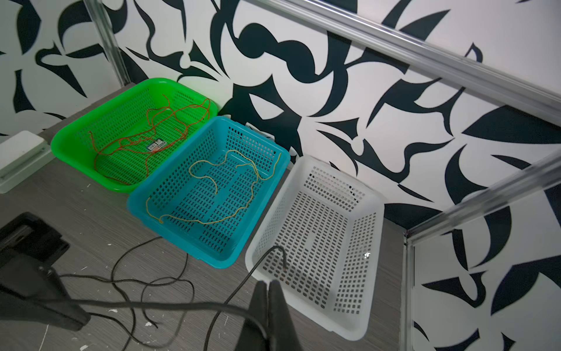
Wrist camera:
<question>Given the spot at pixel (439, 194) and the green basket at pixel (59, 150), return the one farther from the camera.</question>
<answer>spot at pixel (439, 194)</answer>
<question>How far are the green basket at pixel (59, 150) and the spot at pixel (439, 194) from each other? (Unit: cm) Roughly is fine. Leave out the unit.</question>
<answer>96</answer>
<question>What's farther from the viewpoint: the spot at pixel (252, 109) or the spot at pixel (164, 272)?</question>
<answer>spot at pixel (252, 109)</answer>
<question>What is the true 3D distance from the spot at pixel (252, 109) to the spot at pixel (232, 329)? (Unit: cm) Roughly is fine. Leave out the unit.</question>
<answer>55</answer>
